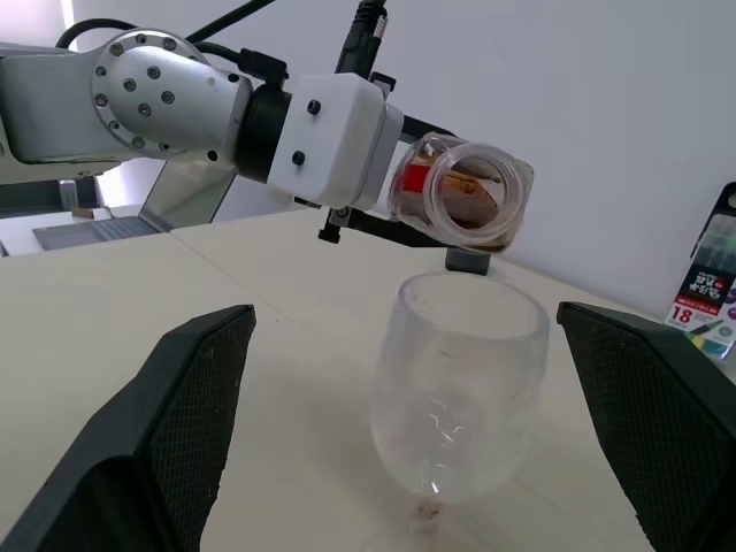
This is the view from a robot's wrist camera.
### Distance of the point at (289,441) from the lens, in mm? Tell me briefly.
It's 317 millimeters away.

### What distance separates the point at (507,231) from the point at (83,92), in mm? Tell me briefly.
About 200 millimeters.

### How long would a straight line from the point at (638,427) to the point at (267,115) be, in mm? Tell me briefly.
About 193 millimeters.

### Estimate the distance that separates the point at (289,441) and the point at (166,116). [mm] Tell me briefly.
Roughly 222 millimeters in a straight line.

### Is the point at (638,427) farther from the camera than the point at (83,92)? (Y/N)
N

### Which is nearer in depth, the point at (507,231) or the point at (267,115)? Tell me briefly.
Closer: the point at (507,231)

### For this image, determine the depth of the point at (513,213). [mm] Tell me briefly.
About 176 millimeters from the camera.

